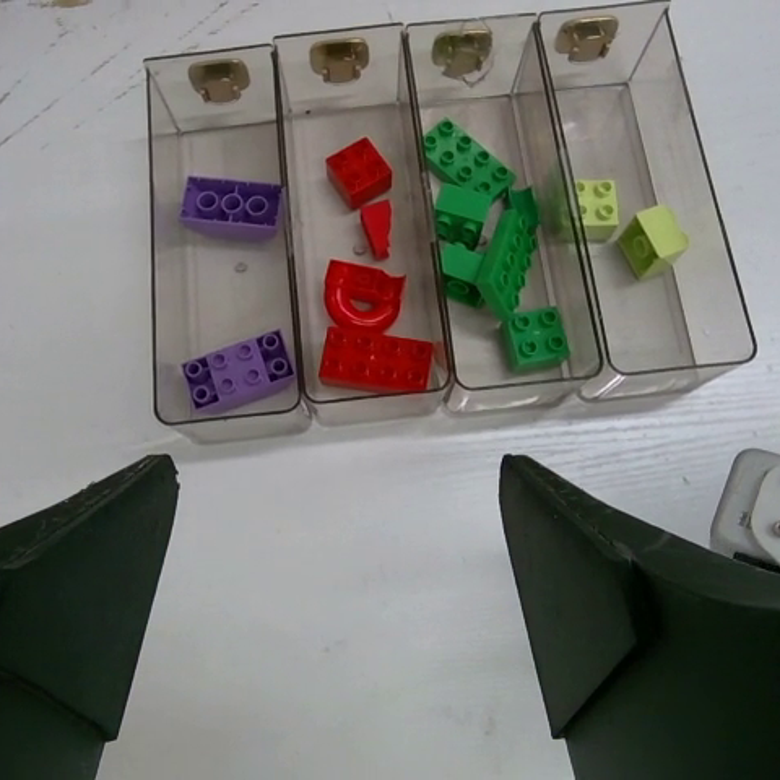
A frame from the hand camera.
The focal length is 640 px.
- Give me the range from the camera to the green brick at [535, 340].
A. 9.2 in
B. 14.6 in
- B
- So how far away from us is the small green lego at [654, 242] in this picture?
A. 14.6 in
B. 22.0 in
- A
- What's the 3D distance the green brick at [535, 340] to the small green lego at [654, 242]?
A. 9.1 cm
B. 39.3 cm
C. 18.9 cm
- A
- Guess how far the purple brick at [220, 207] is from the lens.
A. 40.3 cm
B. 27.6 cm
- A
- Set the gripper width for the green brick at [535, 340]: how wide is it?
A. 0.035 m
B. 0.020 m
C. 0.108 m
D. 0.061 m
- A
